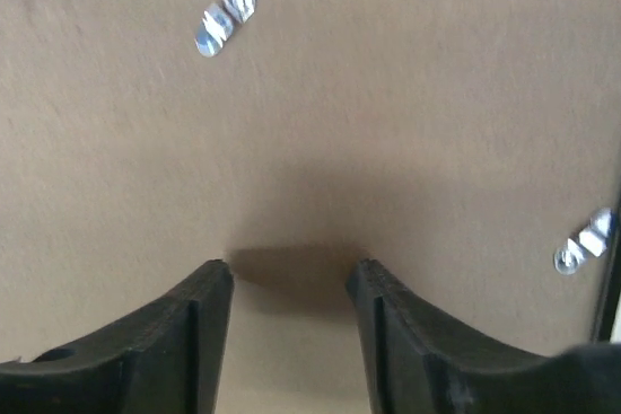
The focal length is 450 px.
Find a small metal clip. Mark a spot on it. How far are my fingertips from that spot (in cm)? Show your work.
Where the fingertips would meet: at (293, 272), depth ≈ 14.9 cm
Small metal clip: at (591, 241), depth ≈ 14.9 cm
Ahead = object depth − fingertip depth = 14.9 − 14.9 = 0.0 cm
Right of the fingertips ≈ 10.1 cm
Down from the fingertips ≈ -1.0 cm
Distance = √(ahead² + right² + down²) = √(0.0² + 10.1² + (-1.0)²) = 10.1 cm
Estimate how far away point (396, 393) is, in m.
0.087
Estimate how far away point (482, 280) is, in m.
0.159
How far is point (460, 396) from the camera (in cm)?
5.0
